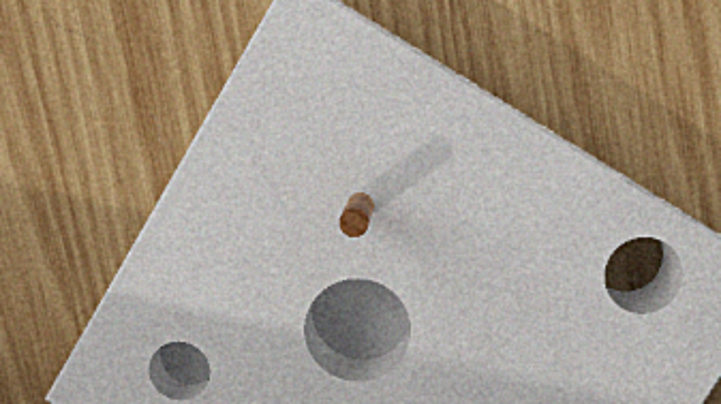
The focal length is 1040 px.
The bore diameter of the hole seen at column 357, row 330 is 16 millimeters.
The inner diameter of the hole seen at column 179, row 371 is 9 millimeters.
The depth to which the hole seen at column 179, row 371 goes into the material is 7 millimeters.
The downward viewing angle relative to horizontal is 80 deg.
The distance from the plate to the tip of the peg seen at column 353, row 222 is 14 millimeters.
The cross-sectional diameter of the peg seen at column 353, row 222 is 4 millimeters.
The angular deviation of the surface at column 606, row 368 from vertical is 90 deg.
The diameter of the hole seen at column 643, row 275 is 12 millimeters.
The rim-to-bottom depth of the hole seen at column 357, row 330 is 11 millimeters.
